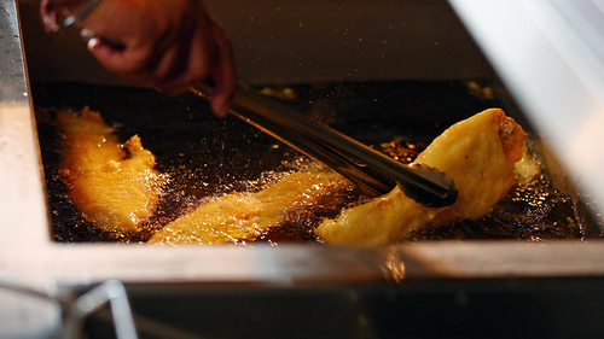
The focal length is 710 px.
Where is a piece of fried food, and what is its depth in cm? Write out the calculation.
Pixel: (462, 162)
Opposite edges: (326, 241), (524, 133)
Span in the image = √((524 − 326)² + (241 − 133)²) = 226 px
Actual span ≈ 21.9 cm
Distance from the camera = focal length × actual span / span in the image = 710 × 21.9 / 226 = 68.8 cm
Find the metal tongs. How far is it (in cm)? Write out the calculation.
Pixel: (340, 151)
Opposite edges: (190, 88), (453, 202)
Span in the image = √((453 − 190)² + (202 − 88)²) = 287 px
Actual span ≈ 23.3 cm
Distance from the camera = focal length × actual span / span in the image = 710 × 23.3 / 287 = 57.6 cm
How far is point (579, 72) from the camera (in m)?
0.64
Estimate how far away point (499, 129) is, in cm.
69.8
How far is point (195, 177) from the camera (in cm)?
75.9
